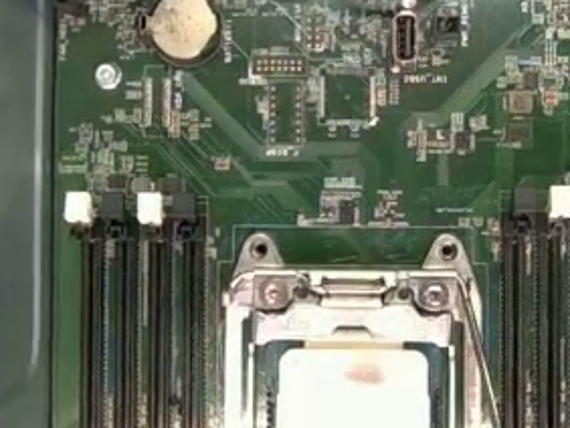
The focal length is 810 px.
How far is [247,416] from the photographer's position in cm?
23.8

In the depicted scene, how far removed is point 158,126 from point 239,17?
41mm

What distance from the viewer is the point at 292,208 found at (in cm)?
24.0

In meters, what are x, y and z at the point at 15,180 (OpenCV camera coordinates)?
(-0.074, -0.009, 0.224)

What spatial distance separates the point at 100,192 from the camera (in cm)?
24.4

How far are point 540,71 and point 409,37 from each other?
42 mm

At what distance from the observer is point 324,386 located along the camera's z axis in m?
0.232

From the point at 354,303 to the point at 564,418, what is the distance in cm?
7.0

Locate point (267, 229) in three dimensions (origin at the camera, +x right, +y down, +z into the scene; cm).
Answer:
(-0.5, 0.4, 24.1)

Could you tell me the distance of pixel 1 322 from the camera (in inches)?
8.53

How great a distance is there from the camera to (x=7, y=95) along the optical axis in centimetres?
21.7

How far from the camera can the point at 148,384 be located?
0.793ft

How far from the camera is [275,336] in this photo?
0.233 meters

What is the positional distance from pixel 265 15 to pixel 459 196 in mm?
80

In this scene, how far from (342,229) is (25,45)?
0.346 feet

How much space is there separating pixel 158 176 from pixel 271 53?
5.0 cm

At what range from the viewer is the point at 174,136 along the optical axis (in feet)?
0.795

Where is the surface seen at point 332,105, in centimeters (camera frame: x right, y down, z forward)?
(1.4, -3.2, 23.9)
